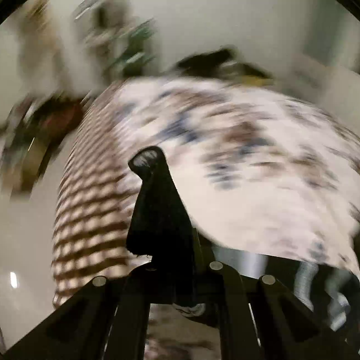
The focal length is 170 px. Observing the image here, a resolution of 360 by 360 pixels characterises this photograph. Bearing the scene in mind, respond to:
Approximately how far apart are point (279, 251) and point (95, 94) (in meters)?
1.795

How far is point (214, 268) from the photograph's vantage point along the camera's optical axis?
7.6 cm

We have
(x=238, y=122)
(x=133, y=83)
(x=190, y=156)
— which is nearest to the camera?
(x=190, y=156)

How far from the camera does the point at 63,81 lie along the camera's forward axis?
116.0 centimetres

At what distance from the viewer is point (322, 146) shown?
48.6cm

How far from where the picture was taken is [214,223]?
0.871ft

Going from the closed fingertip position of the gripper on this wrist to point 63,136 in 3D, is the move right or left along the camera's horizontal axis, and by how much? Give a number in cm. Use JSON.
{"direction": "left", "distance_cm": 92.3}

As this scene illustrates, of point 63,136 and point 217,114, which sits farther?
point 63,136

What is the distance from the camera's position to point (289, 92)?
4.793 ft

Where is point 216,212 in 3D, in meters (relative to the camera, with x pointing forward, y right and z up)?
(0.277, 0.060, -0.054)

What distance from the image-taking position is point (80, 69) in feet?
3.682

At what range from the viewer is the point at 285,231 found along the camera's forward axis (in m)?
0.270

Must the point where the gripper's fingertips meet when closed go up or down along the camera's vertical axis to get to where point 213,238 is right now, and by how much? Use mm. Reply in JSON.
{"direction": "down", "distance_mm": 51}

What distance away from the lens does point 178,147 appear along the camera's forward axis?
36.3 centimetres

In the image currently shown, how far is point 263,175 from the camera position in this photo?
0.342 metres

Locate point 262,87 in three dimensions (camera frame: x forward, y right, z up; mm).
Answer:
(1302, 762, 880)

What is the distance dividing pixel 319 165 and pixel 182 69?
1.269 metres

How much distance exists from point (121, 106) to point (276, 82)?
6.278 feet

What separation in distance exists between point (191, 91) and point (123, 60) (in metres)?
1.092

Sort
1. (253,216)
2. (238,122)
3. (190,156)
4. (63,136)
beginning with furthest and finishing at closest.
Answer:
(63,136), (238,122), (190,156), (253,216)

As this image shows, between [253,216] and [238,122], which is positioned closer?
[253,216]

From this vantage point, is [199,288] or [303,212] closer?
[199,288]

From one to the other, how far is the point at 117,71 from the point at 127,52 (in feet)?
0.692

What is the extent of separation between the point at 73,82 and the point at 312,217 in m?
1.914

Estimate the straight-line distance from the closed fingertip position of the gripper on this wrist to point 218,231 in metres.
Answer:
0.149

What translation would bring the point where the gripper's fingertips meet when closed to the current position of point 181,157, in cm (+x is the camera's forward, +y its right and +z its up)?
(21.7, 0.2, 8.6)

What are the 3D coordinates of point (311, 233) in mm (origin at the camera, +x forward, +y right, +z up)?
(273, 283, -110)
